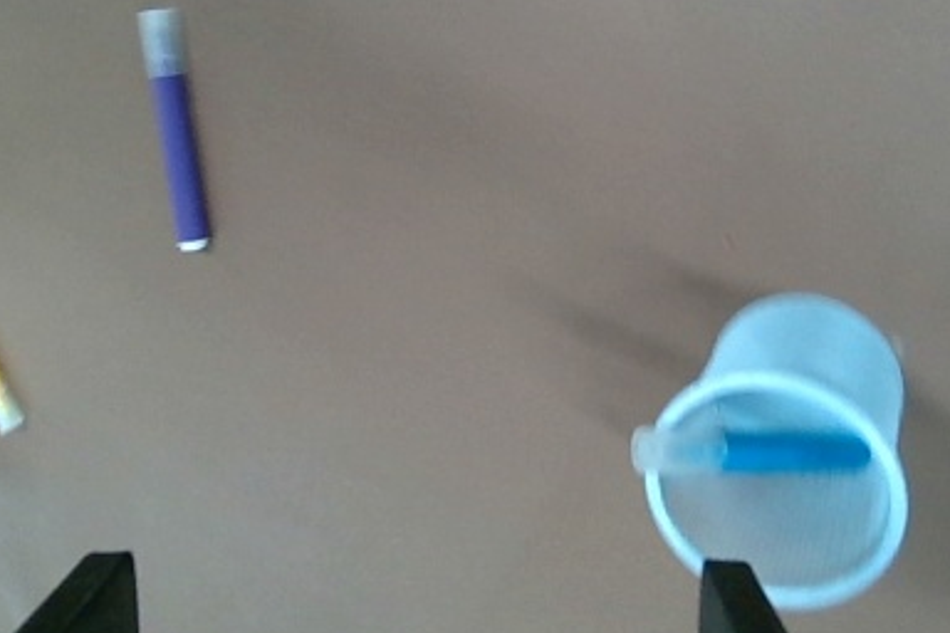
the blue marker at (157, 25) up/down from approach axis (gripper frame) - 13.0 centimetres up
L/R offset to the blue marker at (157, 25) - 16.4 centimetres left
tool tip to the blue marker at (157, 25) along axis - 36.5 centimetres
